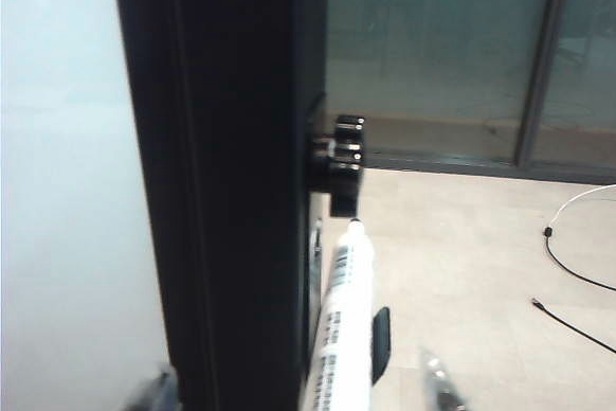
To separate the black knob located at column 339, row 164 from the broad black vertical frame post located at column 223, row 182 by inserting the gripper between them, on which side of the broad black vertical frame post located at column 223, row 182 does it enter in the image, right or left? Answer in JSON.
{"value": "right"}
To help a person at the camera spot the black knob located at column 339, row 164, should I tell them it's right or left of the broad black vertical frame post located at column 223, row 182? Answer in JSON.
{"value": "right"}
